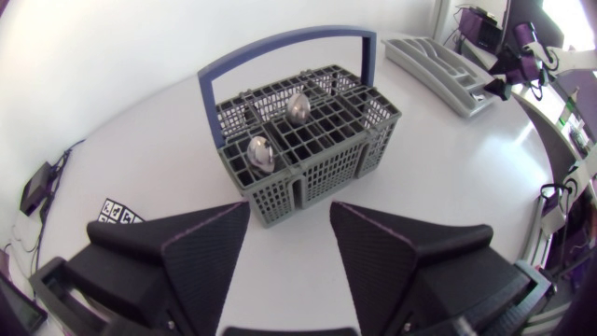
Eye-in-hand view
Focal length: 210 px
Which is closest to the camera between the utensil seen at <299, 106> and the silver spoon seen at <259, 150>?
silver spoon

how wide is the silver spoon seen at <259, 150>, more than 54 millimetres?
No

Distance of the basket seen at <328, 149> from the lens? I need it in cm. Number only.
21.2

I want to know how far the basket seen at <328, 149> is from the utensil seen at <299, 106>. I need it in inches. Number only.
2.2

